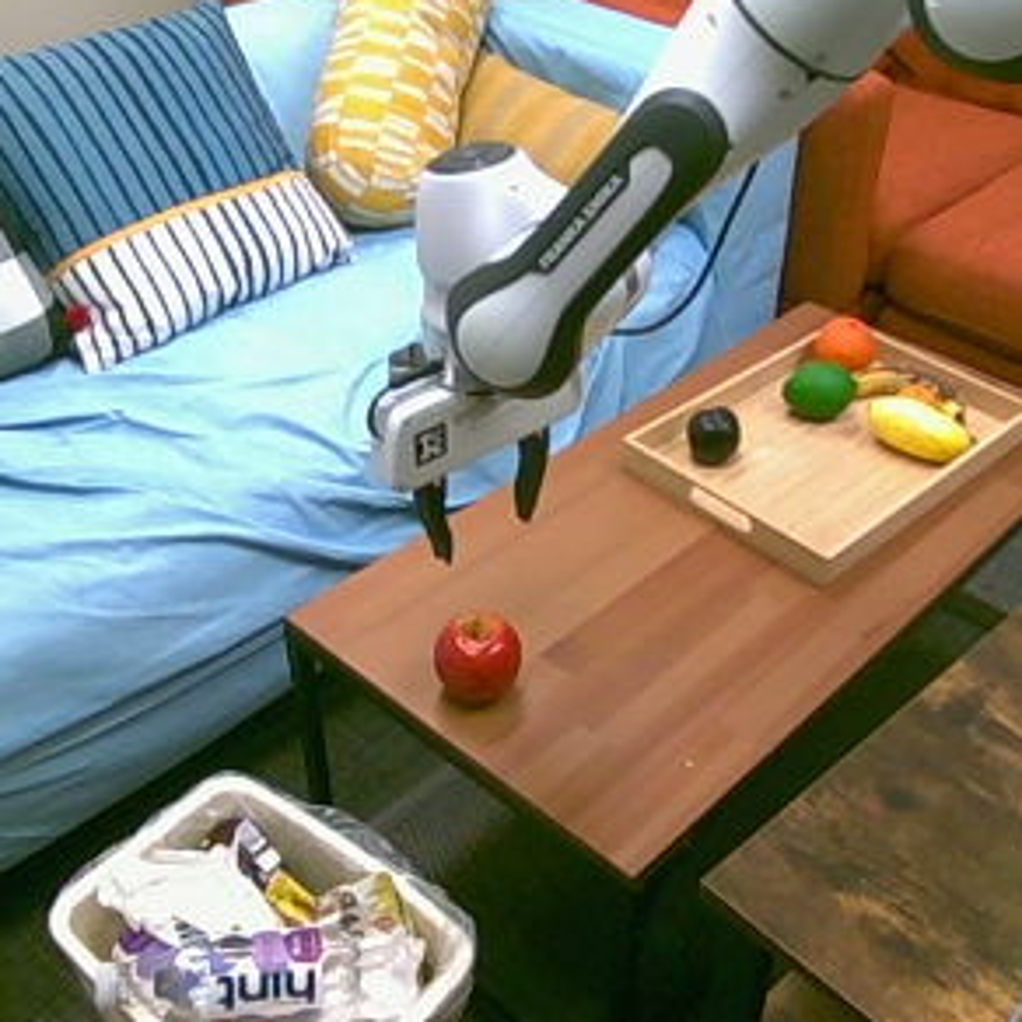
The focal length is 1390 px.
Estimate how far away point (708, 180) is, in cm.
85.7
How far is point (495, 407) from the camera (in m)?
1.126
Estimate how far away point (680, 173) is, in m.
0.844
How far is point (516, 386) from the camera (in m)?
0.948
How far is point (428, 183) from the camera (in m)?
1.010
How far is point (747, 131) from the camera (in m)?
0.842
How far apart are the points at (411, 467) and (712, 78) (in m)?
0.405
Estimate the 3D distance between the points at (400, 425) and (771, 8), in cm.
42.6
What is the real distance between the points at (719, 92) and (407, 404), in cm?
36.0
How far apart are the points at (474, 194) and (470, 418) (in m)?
0.195
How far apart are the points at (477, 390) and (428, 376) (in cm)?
4.2
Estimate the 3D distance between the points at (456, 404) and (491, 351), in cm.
16.8
